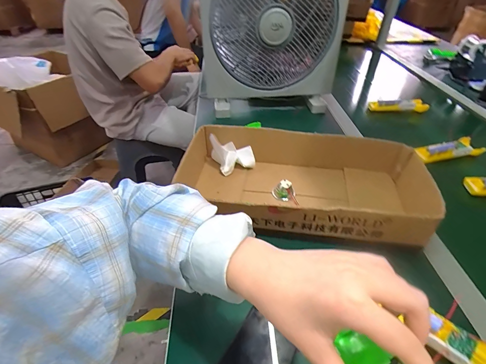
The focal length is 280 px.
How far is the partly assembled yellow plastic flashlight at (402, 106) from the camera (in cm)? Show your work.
Opposite edges: (367, 105), (429, 105)
True size ≈ 18.8 cm
Size in pixels = 429 - 367 = 62 px
Depth = focal length · true size / size in pixels = 280 · 18.8 / 62 = 84.9 cm
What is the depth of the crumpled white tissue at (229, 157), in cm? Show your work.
Opposite edges: (211, 154), (254, 155)
True size ≈ 9.1 cm
Size in pixels = √((254 - 211)² + (155 - 154)²) = 43 px
Depth = focal length · true size / size in pixels = 280 · 9.1 / 43 = 59.3 cm
